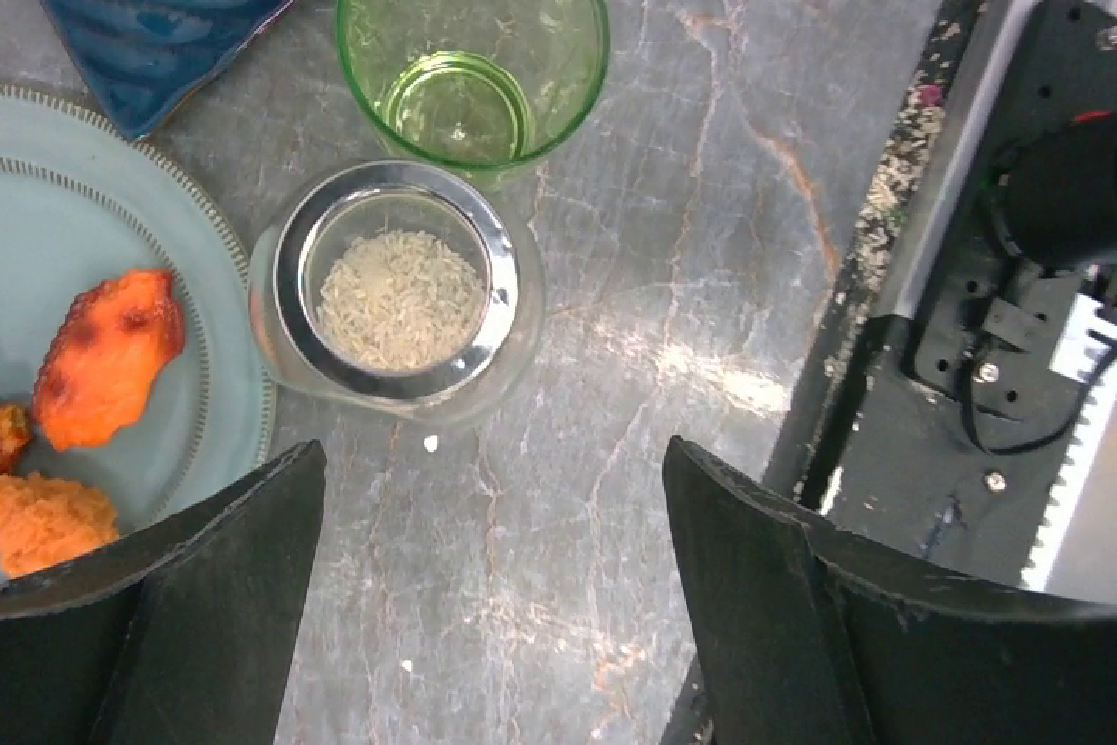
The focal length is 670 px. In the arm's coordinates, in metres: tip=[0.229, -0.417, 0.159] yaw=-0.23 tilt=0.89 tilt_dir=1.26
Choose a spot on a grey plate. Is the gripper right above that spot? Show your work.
Grey plate: at (22, 173)
Going straight down, the gripper lands at: (463, 423)
Gap right in the picture ≈ -0.172 m
Gap up in the picture ≈ 0.098 m
Picture right, in the arm's axes = (cos(yaw), sin(yaw)) = (cos(-0.23), sin(-0.23)) = (0.974, -0.228)
Picture up, in the arm's axes = (-sin(yaw), cos(yaw)) = (0.228, 0.974)
Move = gap right · picture right + gap up · picture up = -0.172 · (0.974, -0.228) + 0.098 · (0.228, 0.974) = (-0.145, 0.135) m
Target = tip + move = (0.229, -0.417) + (-0.145, 0.135) = (0.084, -0.282) m
Length of the move = √((-0.145)² + 0.135²) = 0.198 m
Lined up (within 0.02 m)? 0.198 ≥ 0.02, so no
